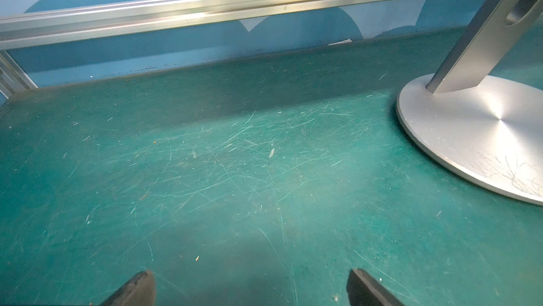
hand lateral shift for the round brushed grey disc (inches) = right by 9
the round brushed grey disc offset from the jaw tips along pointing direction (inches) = 5
